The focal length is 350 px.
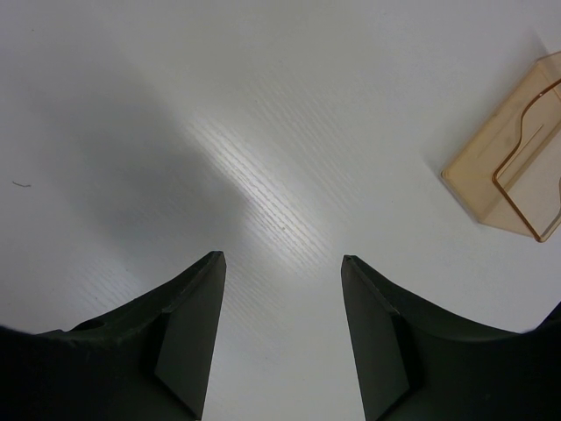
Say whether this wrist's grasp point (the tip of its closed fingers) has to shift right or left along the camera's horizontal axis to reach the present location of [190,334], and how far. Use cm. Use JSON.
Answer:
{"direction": "left", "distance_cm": 2.5}

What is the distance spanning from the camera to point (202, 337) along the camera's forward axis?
11.3 centimetres

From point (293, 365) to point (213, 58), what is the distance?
0.858 ft

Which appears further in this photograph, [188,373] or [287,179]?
[287,179]

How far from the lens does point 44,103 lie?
0.751ft

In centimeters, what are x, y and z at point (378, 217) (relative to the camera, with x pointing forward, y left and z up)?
(30.6, -8.1, -0.2)

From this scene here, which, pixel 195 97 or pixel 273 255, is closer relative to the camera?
pixel 195 97

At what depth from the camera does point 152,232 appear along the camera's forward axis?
259 millimetres

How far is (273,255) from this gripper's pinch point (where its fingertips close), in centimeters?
13.8

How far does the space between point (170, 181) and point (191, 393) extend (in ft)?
0.600

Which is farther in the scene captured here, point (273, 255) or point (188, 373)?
point (273, 255)

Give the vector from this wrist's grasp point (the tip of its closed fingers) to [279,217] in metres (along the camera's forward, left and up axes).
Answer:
(0.134, 0.003, 0.019)

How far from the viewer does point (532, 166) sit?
34.1 cm

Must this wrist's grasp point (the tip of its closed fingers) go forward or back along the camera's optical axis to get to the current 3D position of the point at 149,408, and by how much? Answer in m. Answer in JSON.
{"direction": "back", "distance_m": 0.077}

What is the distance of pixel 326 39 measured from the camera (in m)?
0.271

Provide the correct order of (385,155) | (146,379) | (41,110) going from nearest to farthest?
(146,379)
(41,110)
(385,155)

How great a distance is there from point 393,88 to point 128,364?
0.292 metres

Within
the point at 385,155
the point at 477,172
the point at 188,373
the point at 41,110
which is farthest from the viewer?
the point at 477,172

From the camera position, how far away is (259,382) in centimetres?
30.0

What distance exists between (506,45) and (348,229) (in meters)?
0.225

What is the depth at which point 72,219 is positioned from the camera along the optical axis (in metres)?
0.244

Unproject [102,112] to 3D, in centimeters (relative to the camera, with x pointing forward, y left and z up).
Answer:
(23.9, 12.9, 7.1)

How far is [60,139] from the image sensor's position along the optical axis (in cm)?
23.5

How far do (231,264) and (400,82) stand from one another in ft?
0.682

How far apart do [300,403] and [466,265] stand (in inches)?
8.17

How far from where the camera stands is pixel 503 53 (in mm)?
314

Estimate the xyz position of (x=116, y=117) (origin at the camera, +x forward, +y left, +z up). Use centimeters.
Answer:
(24.1, 12.0, 6.9)
